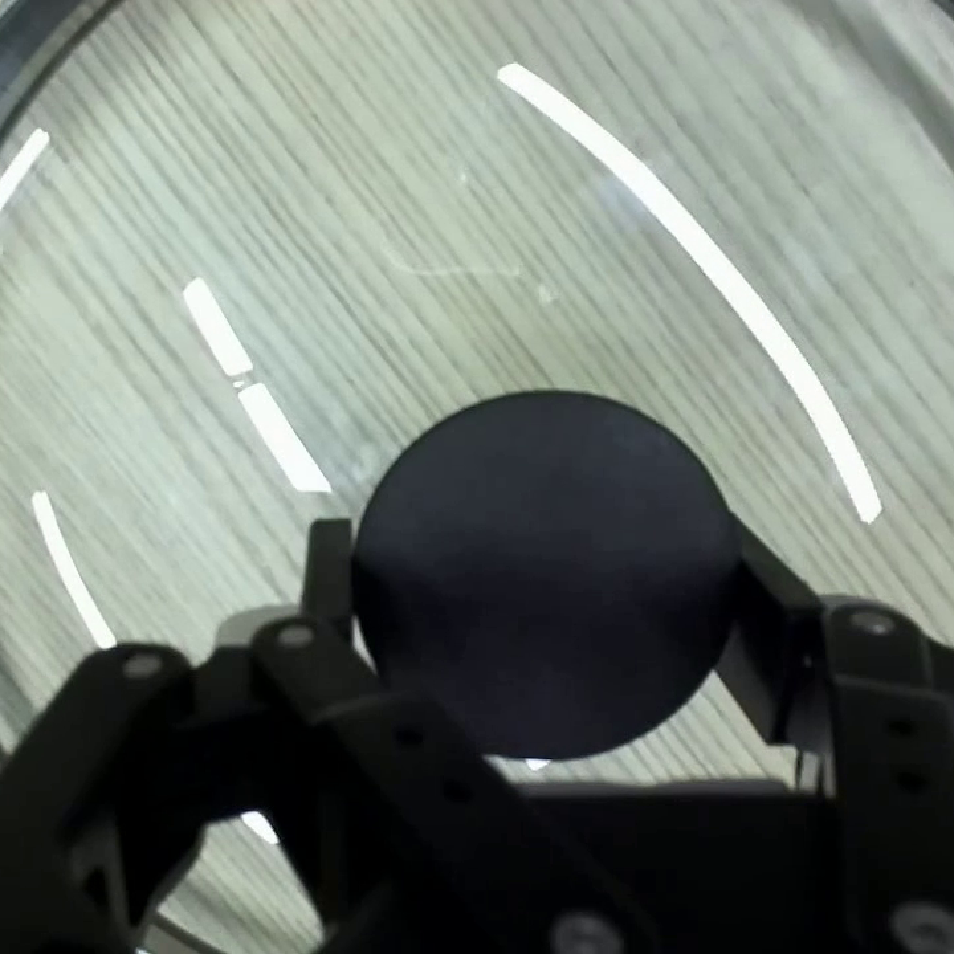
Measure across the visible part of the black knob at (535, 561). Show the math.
Actual size: about 5.7 cm
Opposite edges: (399, 459), (700, 684)
Size in pixels = sqrt((700 - 399)^2 + (684 - 459)^2) = 376 px
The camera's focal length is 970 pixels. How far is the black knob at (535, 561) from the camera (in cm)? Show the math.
Depth = focal length * actual size / size in pixels = 970 * 5.7 / 376 = 14.7 cm
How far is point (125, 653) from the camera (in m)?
0.12
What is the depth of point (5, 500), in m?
0.23
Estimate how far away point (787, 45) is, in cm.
20.6
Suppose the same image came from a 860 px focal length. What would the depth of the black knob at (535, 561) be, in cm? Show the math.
Depth = focal length * actual size / size in pixels = 860 * 5.7 / 376 = 13.0 cm
